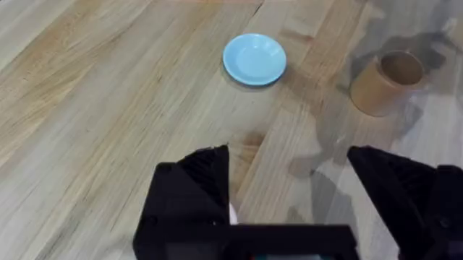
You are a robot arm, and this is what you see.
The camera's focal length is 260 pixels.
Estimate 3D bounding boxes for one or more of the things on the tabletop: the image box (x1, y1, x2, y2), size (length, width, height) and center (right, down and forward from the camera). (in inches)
- brown cup: [350, 51, 425, 116], [2.3, 2.1, 2.3], [6.9, -2.0, 11.9] in

